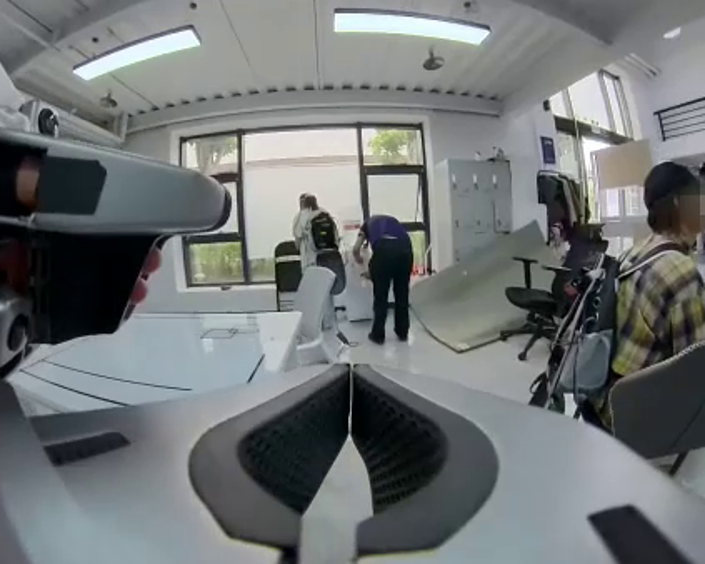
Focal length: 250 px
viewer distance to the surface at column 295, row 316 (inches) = 33.9
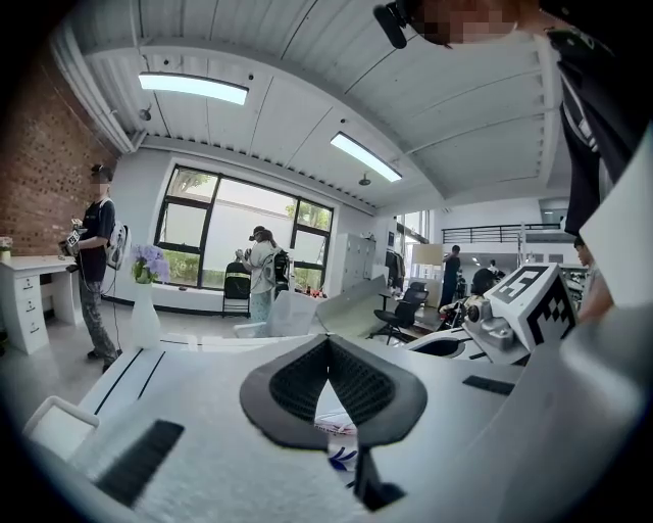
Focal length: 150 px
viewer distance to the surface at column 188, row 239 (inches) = 86.3
